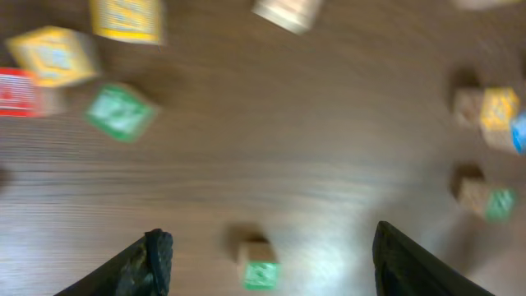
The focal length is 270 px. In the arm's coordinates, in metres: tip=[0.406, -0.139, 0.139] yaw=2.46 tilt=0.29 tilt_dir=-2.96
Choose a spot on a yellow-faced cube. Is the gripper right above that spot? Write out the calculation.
Yellow-faced cube: at (501, 104)
Spot straight below the gripper: (231, 147)
Gap right in the picture ≈ 0.243 m
Gap up in the picture ≈ 0.040 m
Picture right, in the arm's axes = (cos(yaw), sin(yaw)) = (cos(2.46), sin(2.46)) = (-0.777, 0.630)
Picture up, in the arm's axes = (-sin(yaw), cos(yaw)) = (-0.630, -0.777)
Move = gap right × picture right + gap up × picture up = 0.243 × (-0.777, 0.630) + 0.040 × (-0.630, -0.777) = (-0.214, 0.122) m
New position = tip + move = (0.406, -0.139) + (-0.214, 0.122) = (0.192, -0.017) m
Distance to move = √((-0.214)² + 0.122²) = 0.246 m
Lined up (within 0.02 m)? 0.246 ≥ 0.02, so no
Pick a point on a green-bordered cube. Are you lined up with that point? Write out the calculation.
Green-bordered cube: at (121, 113)
Spot straight below the gripper: (231, 147)
Gap right in the picture ≈ -0.078 m
Gap up in the picture ≈ 0.034 m
Picture right, in the arm's axes = (cos(yaw), sin(yaw)) = (cos(2.46), sin(2.46)) = (-0.777, 0.630)
Picture up, in the arm's axes = (-sin(yaw), cos(yaw)) = (-0.630, -0.777)
Move = gap right × picture right + gap up × picture up = -0.078 × (-0.777, 0.630) + 0.034 × (-0.630, -0.777) = (0.039, -0.076) m
New position = tip + move = (0.406, -0.139) + (0.039, -0.076) = (0.445, -0.215) m
Distance to move = √(0.039² + (-0.076)²) = 0.085 m
Lined up (within 0.02 m)? 0.085 ≥ 0.02, so no
